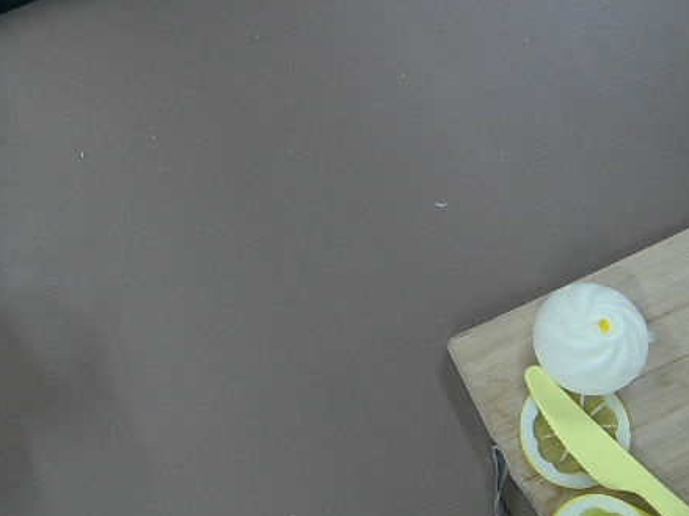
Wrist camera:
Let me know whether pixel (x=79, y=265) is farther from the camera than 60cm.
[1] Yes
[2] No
2
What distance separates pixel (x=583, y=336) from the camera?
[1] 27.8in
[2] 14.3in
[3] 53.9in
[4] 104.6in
2
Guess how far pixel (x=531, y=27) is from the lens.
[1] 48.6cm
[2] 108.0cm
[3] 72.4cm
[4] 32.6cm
1
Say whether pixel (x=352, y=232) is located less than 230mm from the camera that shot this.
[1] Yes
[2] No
2
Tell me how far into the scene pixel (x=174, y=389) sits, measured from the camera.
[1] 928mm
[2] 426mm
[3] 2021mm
2
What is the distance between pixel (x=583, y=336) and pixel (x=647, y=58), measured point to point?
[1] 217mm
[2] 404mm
1
